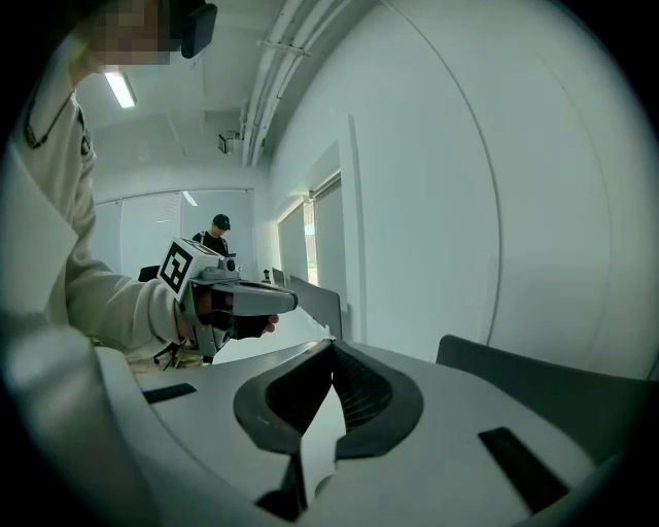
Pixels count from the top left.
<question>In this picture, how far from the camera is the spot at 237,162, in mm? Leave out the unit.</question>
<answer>2124</answer>
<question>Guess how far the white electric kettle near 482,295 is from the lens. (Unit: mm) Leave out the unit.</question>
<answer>not in frame</answer>
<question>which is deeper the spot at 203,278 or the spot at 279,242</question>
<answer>spot at 279,242</answer>
